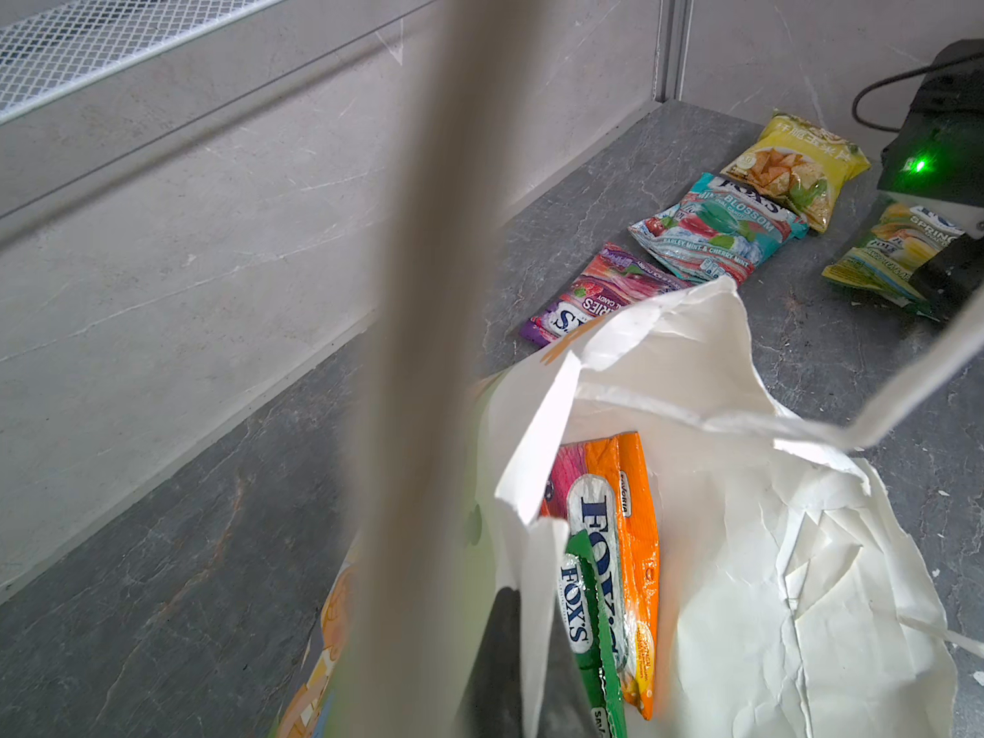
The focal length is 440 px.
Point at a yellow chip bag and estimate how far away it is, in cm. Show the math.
Pixel: (800, 163)
Endpoints: (776, 201), (820, 127)
Apparent size = √((820 − 776)² + (201 − 127)²) = 86 px
Real size ≈ 10.2 cm
Depth = focal length × real size ÷ apparent size = 440 × 10.2 ÷ 86 = 52.2 cm
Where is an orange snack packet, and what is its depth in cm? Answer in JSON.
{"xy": [597, 492], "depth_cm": 22.0}
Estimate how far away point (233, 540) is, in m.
0.381
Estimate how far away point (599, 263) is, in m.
0.471
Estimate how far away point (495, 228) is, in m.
0.566
